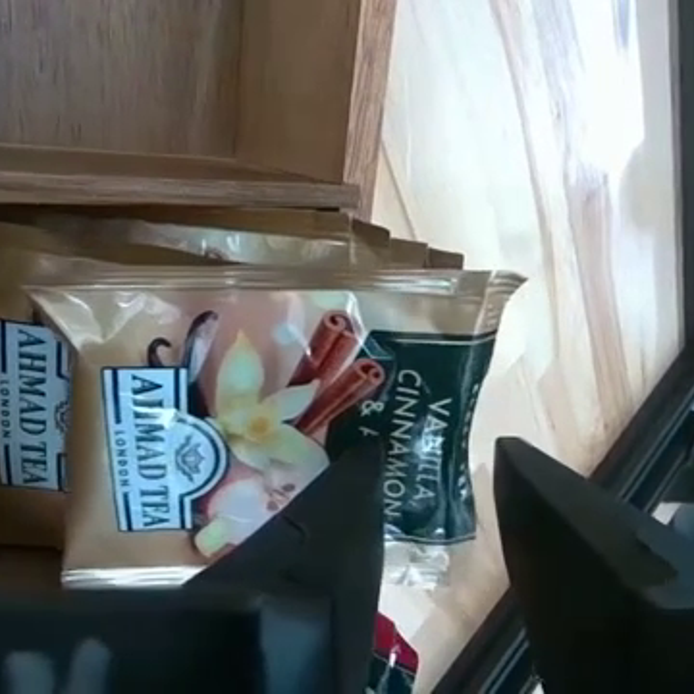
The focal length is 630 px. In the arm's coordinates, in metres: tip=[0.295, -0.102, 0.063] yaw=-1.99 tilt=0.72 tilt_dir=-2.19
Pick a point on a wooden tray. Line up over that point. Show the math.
Wooden tray: at (27, 103)
Going straight down, the gripper lands at: (441, 456)
Gap right in the picture ≈ -0.035 m
Gap up in the picture ≈ 0.053 m
Picture right, in the arm's axes = (cos(yaw), sin(yaw)) = (cos(-1.99), sin(-1.99)) = (-0.407, -0.913)
Picture up, in the arm's axes = (-sin(yaw), cos(yaw)) = (0.913, -0.407)
Move = gap right × picture right + gap up × picture up = -0.035 × (-0.407, -0.913) + 0.053 × (0.913, -0.407) = (0.063, 0.010) m
New position = tip + move = (0.295, -0.102) + (0.063, 0.010) = (0.358, -0.092) m
Distance to move = √(0.063² + 0.010²) = 0.064 m
Lined up before the move (within 0.02 m)? 0.064 ≥ 0.02, so no
